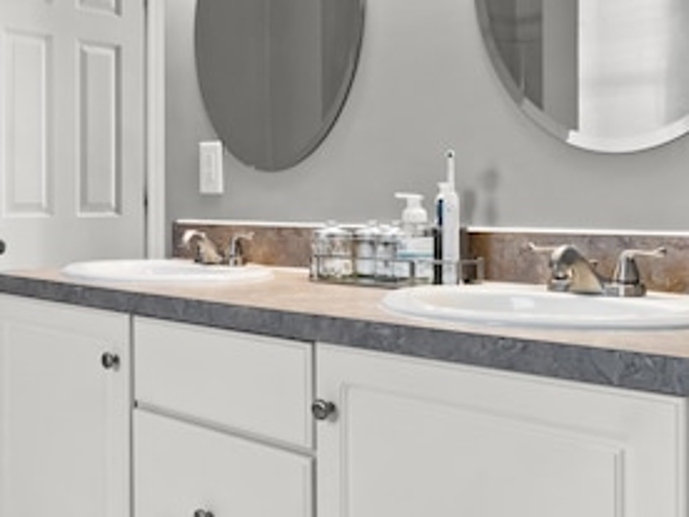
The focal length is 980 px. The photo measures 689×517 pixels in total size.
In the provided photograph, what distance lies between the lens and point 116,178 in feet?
10.7

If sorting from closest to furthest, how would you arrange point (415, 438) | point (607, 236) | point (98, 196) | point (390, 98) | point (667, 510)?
1. point (667, 510)
2. point (415, 438)
3. point (607, 236)
4. point (390, 98)
5. point (98, 196)

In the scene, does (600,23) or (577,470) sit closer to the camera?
(577,470)

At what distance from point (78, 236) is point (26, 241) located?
203mm

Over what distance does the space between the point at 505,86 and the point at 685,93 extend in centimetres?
33

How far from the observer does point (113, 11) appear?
127 inches

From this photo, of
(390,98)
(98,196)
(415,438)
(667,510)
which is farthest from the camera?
(98,196)

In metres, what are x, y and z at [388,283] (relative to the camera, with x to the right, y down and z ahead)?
(0.08, 0.04, 1.87)

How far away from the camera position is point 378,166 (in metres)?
2.09

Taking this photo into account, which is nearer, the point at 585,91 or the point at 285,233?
the point at 585,91

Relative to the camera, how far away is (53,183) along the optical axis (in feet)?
9.98

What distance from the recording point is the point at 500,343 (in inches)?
48.0

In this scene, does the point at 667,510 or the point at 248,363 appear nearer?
the point at 667,510

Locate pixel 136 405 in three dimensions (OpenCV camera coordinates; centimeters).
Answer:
(-37, 26, 173)

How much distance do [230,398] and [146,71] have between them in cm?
206

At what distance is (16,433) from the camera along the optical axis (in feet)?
6.62

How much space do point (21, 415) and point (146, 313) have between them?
1.68 feet

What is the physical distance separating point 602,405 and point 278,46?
1.37m

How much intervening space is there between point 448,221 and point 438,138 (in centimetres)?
21

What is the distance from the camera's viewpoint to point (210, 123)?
2.43 metres

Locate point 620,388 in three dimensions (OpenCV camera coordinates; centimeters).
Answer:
(29, 14, 113)

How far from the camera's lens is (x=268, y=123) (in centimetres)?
230

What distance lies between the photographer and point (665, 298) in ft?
5.35
